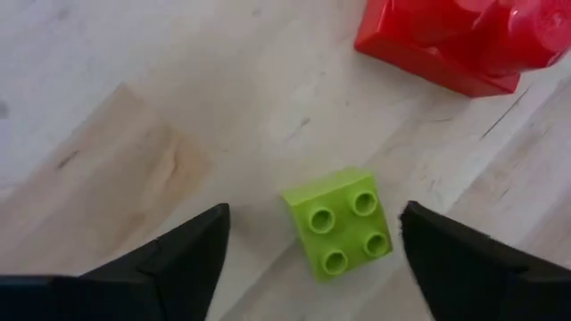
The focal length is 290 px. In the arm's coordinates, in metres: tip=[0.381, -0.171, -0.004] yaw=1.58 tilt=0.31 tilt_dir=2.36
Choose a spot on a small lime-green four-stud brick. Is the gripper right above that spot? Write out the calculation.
Small lime-green four-stud brick: at (340, 222)
Going straight down, the gripper lands at: (314, 213)
Gap right in the image ≈ 0.006 m
Gap up in the image ≈ -0.001 m
Image right, in the arm's axes = (cos(yaw), sin(yaw)) = (cos(1.58), sin(1.58)) = (-0.009, 1.000)
Image up, in the arm's axes = (-sin(yaw), cos(yaw)) = (-1.000, -0.009)
Move = gap right * image right + gap up * image up = 0.006 * (-0.009, 1.000) + (-0.001) * (-1.000, -0.009) = (0.001, 0.006) m
Goal = tip + move = (0.381, -0.171) + (0.001, 0.006) = (0.382, -0.165) m
Distance to move = sqrt(0.001^2 + 0.006^2) = 0.006 m
Lined up (within 0.02 m)? 0.006 < 0.02, so yes
